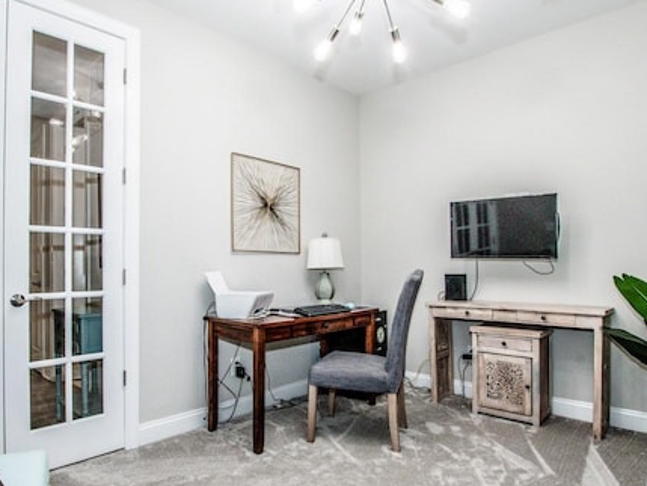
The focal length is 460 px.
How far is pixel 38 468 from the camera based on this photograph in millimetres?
1311

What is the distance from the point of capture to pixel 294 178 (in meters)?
3.73

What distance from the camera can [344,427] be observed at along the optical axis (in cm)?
295

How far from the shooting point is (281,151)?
3628 mm

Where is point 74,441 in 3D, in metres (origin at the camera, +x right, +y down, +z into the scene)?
(-1.34, 1.07, 2.31)

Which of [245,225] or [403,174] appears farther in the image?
[403,174]

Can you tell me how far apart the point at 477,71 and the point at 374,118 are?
96 cm

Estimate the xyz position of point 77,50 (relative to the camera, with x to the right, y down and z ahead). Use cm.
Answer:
(-137, -107, 245)

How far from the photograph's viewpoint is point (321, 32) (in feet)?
10.7

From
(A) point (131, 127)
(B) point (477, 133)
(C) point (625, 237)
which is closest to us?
(A) point (131, 127)

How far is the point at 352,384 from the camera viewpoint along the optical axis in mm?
2640

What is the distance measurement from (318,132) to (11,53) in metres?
2.38

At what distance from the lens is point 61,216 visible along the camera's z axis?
233cm

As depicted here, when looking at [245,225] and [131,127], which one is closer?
[131,127]

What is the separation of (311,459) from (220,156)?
6.63 feet

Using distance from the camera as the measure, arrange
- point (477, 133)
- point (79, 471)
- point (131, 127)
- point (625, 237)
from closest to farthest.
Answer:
point (79, 471)
point (131, 127)
point (625, 237)
point (477, 133)

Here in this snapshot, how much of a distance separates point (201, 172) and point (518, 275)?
95.1 inches

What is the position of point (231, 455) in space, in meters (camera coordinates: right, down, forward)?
(-0.52, 1.19, 2.48)

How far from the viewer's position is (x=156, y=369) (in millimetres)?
2697

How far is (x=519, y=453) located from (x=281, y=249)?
205cm

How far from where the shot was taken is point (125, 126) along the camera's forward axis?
260 centimetres

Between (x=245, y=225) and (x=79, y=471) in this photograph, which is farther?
(x=245, y=225)

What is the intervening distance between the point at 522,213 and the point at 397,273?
118cm
